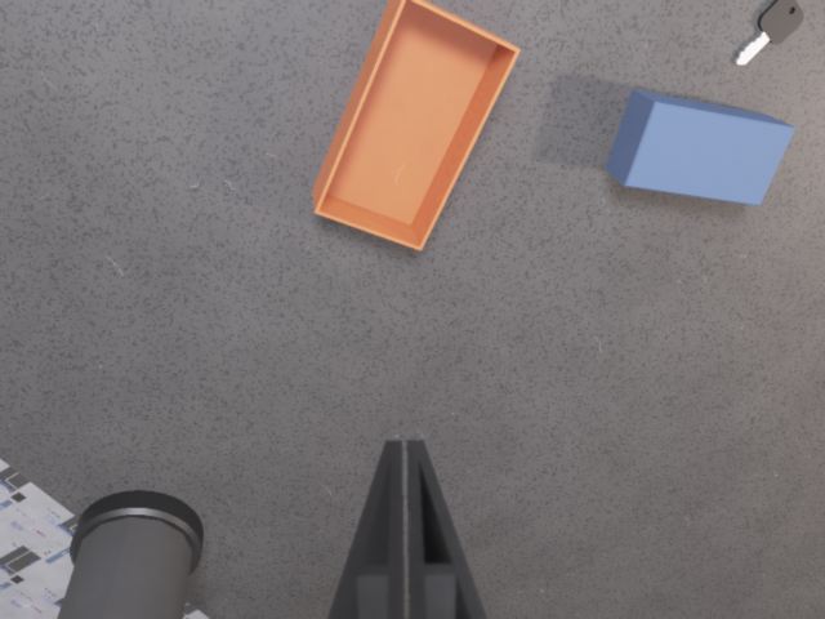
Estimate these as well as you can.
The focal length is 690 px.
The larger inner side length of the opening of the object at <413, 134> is 11.6 cm.
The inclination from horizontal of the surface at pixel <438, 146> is 1°.
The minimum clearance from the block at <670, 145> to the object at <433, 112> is 8.5 cm.
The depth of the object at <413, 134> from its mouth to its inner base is 3.1 cm.
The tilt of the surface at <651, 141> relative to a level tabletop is 1°.
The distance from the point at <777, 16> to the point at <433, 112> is 20.2 cm.
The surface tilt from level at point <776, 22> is 0°.
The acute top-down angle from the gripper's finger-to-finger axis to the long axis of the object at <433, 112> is 65°.
